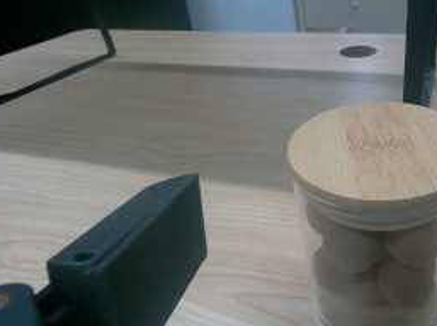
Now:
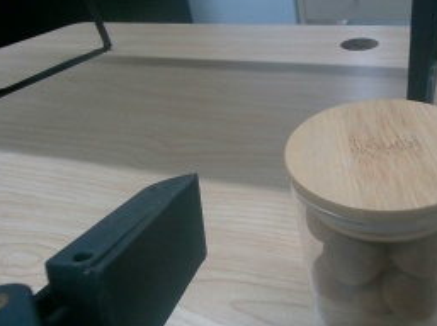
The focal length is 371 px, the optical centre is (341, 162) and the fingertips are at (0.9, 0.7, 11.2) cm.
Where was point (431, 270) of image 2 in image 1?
[422, 260]
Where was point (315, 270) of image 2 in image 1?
[315, 262]
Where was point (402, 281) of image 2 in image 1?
[396, 270]
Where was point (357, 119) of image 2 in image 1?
[355, 120]
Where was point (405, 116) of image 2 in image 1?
[399, 117]
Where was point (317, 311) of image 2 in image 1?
[316, 303]
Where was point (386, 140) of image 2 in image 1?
[381, 138]
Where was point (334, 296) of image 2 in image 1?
[332, 286]
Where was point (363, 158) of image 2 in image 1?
[360, 154]
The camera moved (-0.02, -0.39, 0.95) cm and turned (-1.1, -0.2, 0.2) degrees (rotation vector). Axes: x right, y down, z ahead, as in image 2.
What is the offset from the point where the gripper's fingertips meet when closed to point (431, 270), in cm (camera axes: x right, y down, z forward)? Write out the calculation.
Same point in image 1: (422, 260)
Lens distortion: small
With the camera's turn undone = (422, 260) rotated by (1.1, 0.2, -0.2) degrees = (423, 252)
Parallax in y = 252 - 270 = -18 px
Pixels from centre = 252 - 162 = 90 px
Depth = (focal length · move down - pixels from centre · move ahead) / parallax = (371 · (-0.39) - 90 · 0.95) / (-18) = (-144.69 - 85.5) / (-18) = -230.19 / (-18) = 12.8 cm
Right of the camera = (x - centre x) · depth / focal length = (431 - 341) · 12.8 / 371 = 3.1 cm
Down from the camera = (y - centre y) · depth / focal length = (270 - 162) · 12.8 / 371 = 3.7 cm
Offset = (right, down, depth) - fingertips = (3.1, 3.7, 12.8) - (0.9, 0.7, 11.2) = (2.2, 3.0, 1.6) cm
Between the fingers? no
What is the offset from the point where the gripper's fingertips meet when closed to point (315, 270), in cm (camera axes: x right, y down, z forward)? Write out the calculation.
Same point in image 1: (315, 262)
Lens distortion: small
With the camera's turn undone = (315, 262) rotated by (1.1, 0.2, -0.2) degrees = (317, 254)
Parallax in y = 254 - 270 = -16 px
Pixels from centre = 254 - 162 = 92 px
Depth = (focal length · move down - pixels from centre · move ahead) / parallax = (371 · (-0.39) - 92 · 0.95) / (-16) = (-144.69 - 87.4) / (-16) = -232.09 / (-16) = 14.5 cm
Right of the camera = (x - centre x) · depth / focal length = (315 - 341) · 14.5 / 371 = -1.0 cm
Down from the camera = (y - centre y) · depth / focal length = (270 - 162) · 14.5 / 371 = 4.2 cm
Offset = (right, down, depth) - fingertips = (-1.0, 4.2, 14.5) - (0.9, 0.7, 11.2) = (-1.9, 3.5, 3.3) cm
Between the fingers? no
